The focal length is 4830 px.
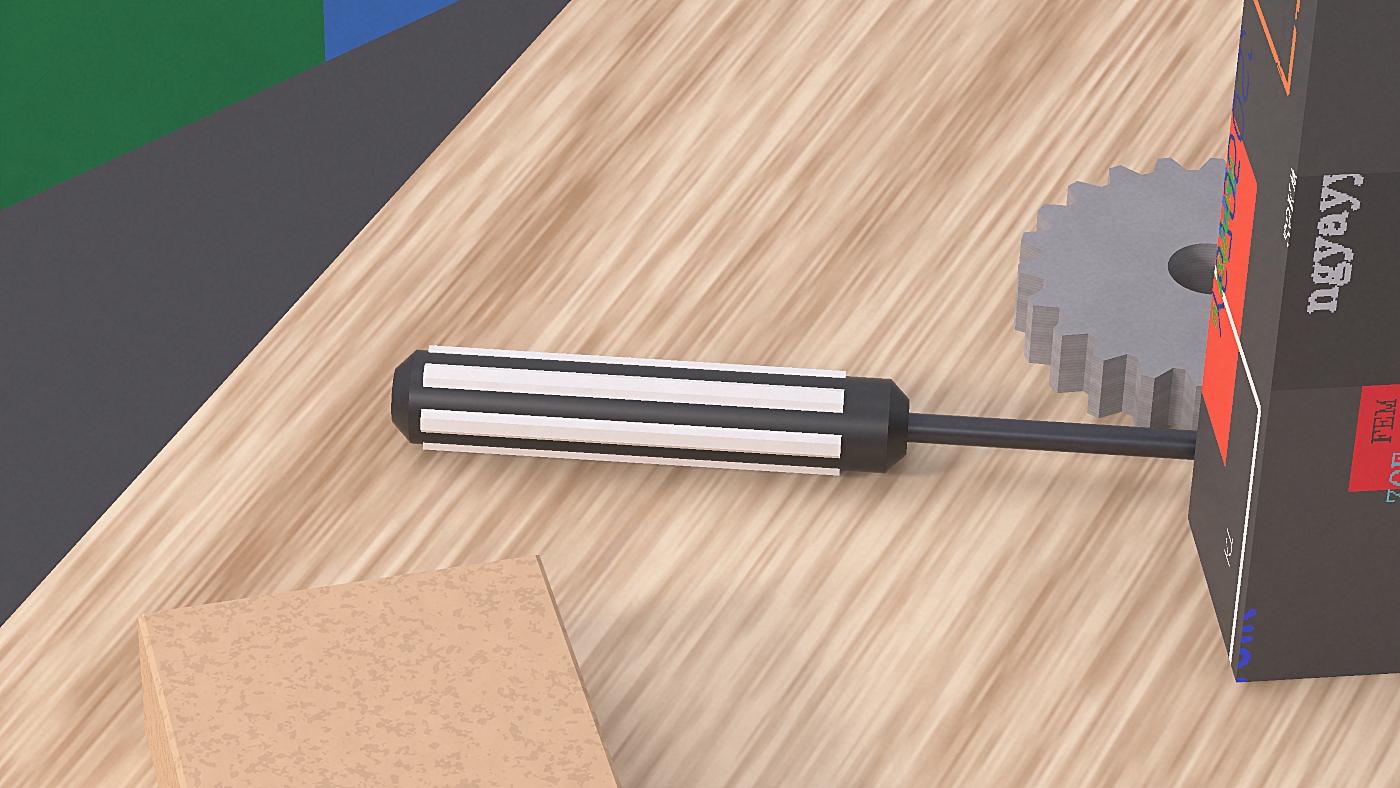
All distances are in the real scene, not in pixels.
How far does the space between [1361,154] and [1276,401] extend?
0.042 meters

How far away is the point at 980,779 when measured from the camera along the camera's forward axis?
689 millimetres

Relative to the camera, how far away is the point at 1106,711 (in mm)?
701

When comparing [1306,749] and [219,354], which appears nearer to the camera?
[1306,749]

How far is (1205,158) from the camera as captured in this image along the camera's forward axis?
0.810 meters

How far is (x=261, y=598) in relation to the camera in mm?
680

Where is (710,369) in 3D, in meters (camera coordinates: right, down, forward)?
(0.002, -0.004, 0.738)

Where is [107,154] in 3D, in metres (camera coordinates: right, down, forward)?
(-0.250, -0.101, 2.042)

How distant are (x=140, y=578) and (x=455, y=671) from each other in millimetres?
71

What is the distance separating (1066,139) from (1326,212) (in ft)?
0.535

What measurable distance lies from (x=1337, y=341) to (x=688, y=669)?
0.109 metres

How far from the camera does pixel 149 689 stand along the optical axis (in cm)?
67.6

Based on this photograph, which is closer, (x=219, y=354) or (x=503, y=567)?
(x=503, y=567)

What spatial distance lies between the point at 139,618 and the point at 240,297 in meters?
0.109

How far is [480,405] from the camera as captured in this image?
73.5cm

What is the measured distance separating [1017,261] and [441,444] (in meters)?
0.106

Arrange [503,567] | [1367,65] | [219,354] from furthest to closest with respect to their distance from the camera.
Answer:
[219,354], [503,567], [1367,65]

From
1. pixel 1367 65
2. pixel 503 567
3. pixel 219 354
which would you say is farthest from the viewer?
pixel 219 354

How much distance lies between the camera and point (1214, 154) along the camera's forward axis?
81.1 cm

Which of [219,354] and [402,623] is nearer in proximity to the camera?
[402,623]

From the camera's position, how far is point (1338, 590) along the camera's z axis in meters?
0.696

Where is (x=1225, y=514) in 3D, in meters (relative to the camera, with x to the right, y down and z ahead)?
(0.077, 0.018, 0.706)

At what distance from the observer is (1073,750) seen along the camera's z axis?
0.694 meters
